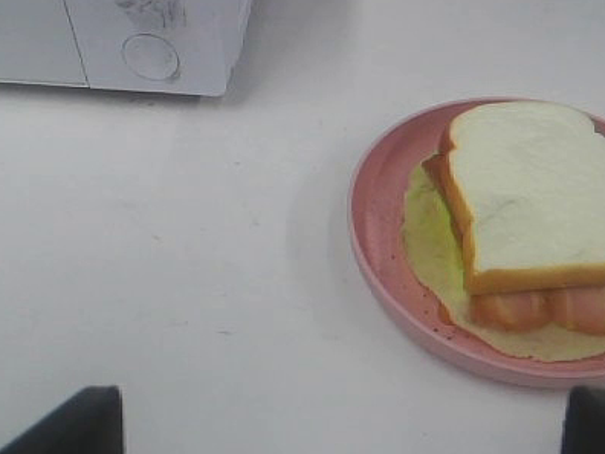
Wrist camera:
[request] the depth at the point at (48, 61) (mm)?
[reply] 516
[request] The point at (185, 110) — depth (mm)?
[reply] 538
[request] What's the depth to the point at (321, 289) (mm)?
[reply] 438
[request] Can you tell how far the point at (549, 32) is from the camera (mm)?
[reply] 598
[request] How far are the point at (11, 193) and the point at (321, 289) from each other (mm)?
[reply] 206
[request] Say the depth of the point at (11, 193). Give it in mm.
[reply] 489
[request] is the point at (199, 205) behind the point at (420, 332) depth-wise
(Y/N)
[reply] Y.
